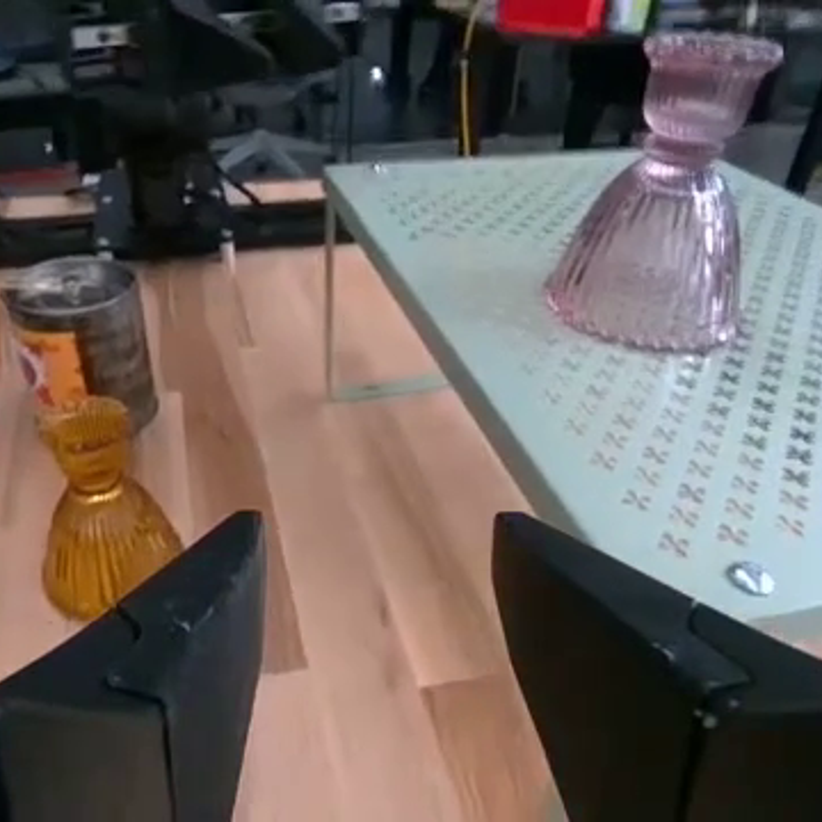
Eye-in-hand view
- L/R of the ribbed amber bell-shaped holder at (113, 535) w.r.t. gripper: Left
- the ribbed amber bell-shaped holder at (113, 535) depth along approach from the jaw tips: 204mm
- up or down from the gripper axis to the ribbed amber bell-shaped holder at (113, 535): Down
